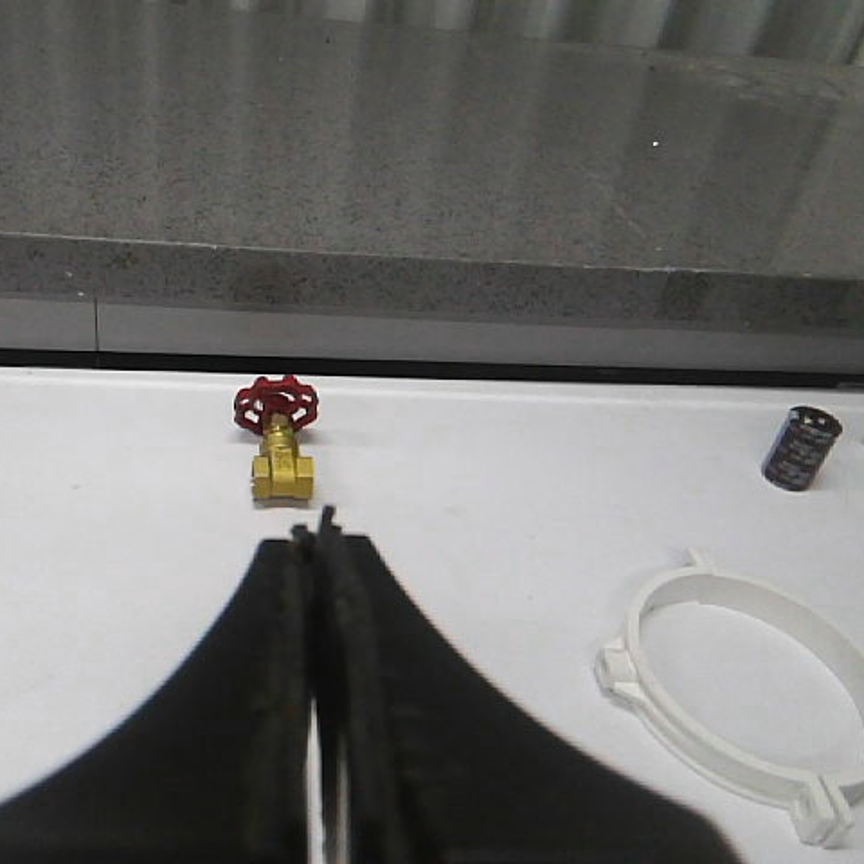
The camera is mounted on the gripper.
Prompt: How far is the black cylinder near (809, 431) from the red-handled brass valve near (274, 409)?
A. 16.8 centimetres
B. 31.9 centimetres
Response: B

Prompt: How big is the black cylinder near (809, 431) along its longest side?
A. 2.9 centimetres
B. 5.2 centimetres
C. 9.4 centimetres
D. 1.6 centimetres
Response: B

